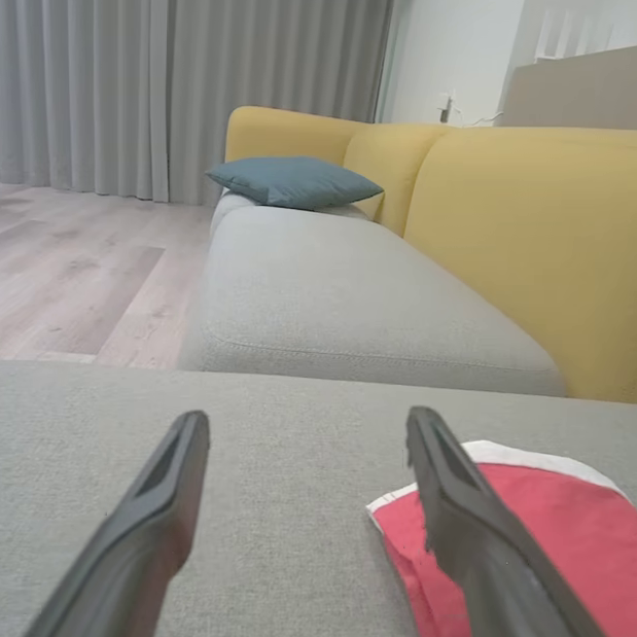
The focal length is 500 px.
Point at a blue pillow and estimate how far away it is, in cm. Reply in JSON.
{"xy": [293, 181], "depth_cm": 167.3}
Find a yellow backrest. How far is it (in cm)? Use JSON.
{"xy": [634, 257], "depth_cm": 67.9}
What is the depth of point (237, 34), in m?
3.208
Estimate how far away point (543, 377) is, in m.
0.734
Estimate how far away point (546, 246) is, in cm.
87.9
